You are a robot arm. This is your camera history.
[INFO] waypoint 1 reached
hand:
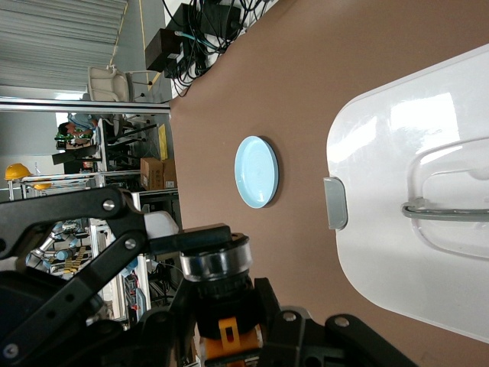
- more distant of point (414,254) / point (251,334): Point (414,254)
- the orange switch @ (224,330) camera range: 128 mm
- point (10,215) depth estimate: 120 mm
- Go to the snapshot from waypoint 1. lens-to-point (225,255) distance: 134 mm
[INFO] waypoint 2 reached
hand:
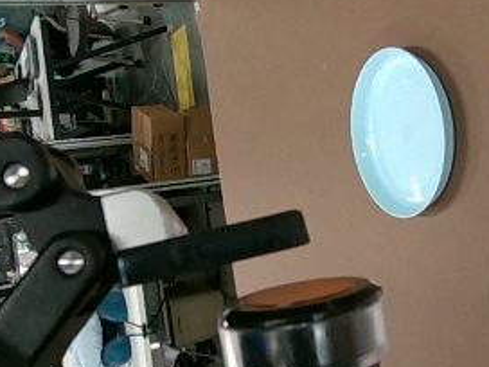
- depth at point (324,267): 1001 mm
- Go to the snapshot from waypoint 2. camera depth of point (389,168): 787 mm
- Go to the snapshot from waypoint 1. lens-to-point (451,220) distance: 230 mm
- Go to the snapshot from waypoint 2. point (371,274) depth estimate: 877 mm
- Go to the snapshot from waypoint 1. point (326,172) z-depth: 581 mm
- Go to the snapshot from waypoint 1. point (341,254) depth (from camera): 367 mm
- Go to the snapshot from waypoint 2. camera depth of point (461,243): 692 mm
